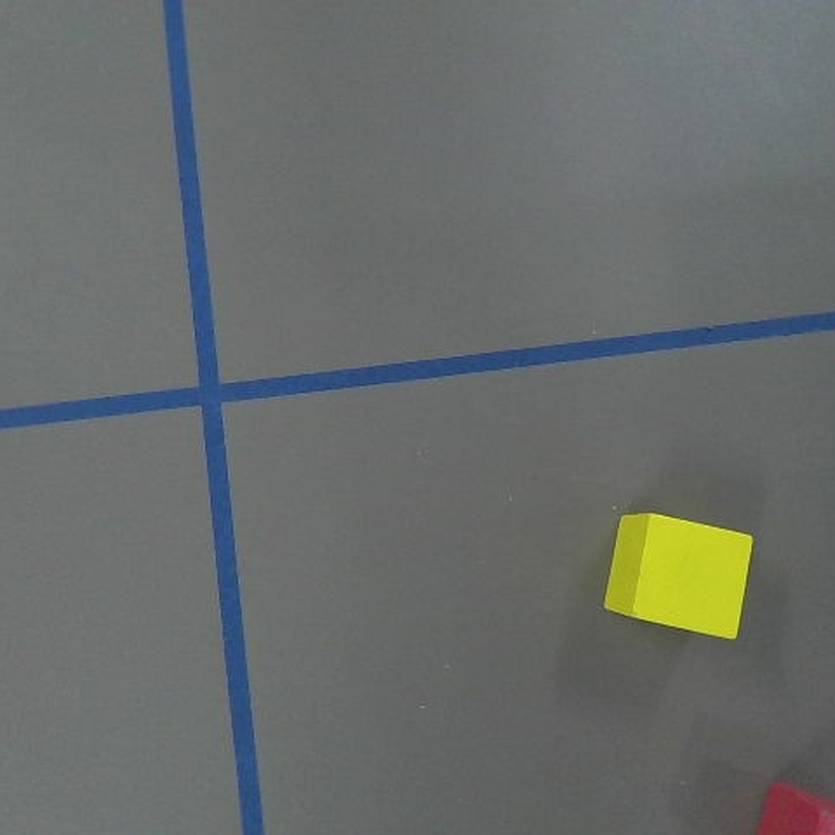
### If the photo is trimmed a little at a time from the top, which of the red block at 814,809 or the small matte bright-yellow cube at 679,573 gets cut off first?
the small matte bright-yellow cube

### After mirroring the image left-to-right, which would appear higher, the small matte bright-yellow cube at 679,573 or the red block at 814,809?
the small matte bright-yellow cube

